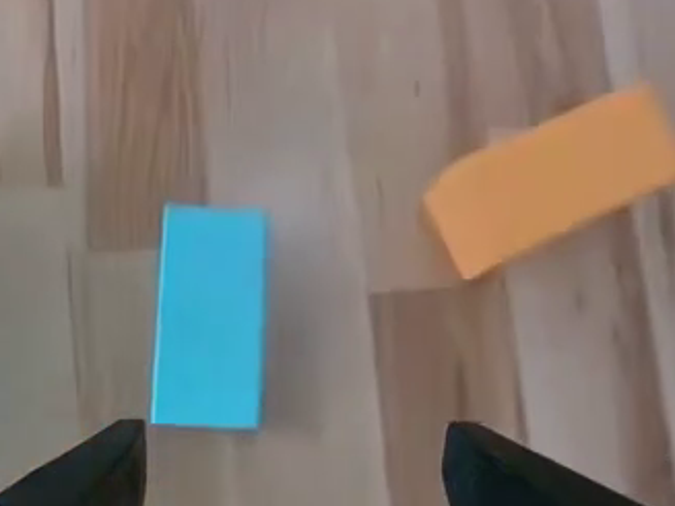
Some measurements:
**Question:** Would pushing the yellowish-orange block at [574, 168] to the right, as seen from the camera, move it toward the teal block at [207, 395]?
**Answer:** no

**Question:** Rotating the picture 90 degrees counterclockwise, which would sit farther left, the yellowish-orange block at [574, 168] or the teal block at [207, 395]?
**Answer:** the yellowish-orange block

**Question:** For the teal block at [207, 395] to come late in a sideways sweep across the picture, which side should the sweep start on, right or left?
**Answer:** right

